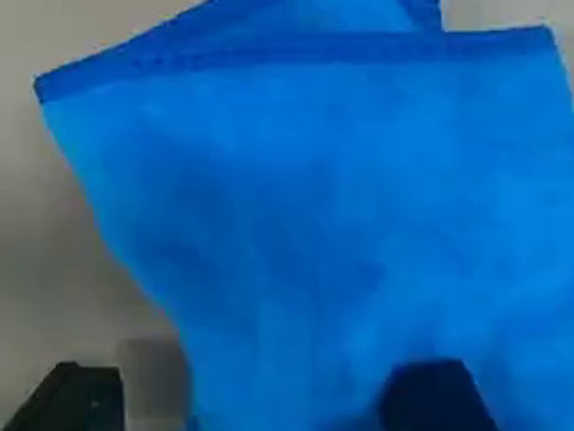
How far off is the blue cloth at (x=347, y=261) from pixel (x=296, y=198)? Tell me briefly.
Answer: Best guess: 1.5 centimetres.
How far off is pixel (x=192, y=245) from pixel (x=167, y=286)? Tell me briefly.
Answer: Best guess: 0.9 centimetres.
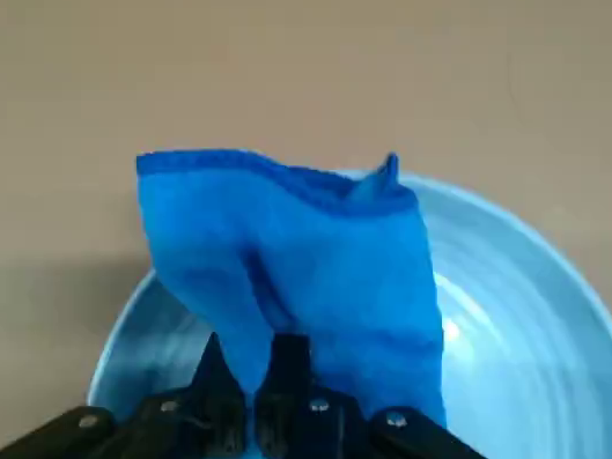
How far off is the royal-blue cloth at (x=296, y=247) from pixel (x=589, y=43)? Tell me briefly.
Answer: Best guess: 17.5 centimetres.
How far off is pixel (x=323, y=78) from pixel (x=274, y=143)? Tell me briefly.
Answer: Best guess: 3.7 centimetres.
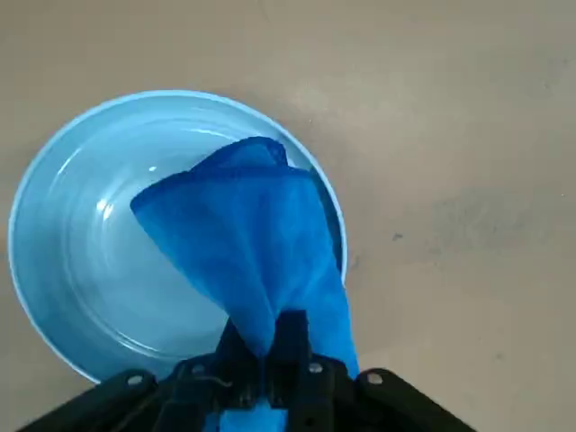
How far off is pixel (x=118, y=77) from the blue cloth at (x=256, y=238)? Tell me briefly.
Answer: Best guess: 15.2 centimetres.
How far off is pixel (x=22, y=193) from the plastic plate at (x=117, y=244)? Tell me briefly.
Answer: Best guess: 5.8 centimetres.
